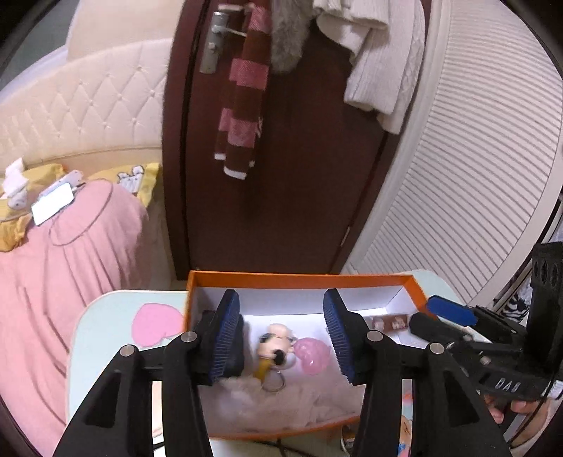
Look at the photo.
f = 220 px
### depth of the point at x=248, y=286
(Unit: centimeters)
18.0

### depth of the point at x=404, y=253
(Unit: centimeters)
71.3

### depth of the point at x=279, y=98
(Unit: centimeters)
52.3

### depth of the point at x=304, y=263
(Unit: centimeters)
100.4

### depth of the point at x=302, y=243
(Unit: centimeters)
91.2

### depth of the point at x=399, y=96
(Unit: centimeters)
47.0

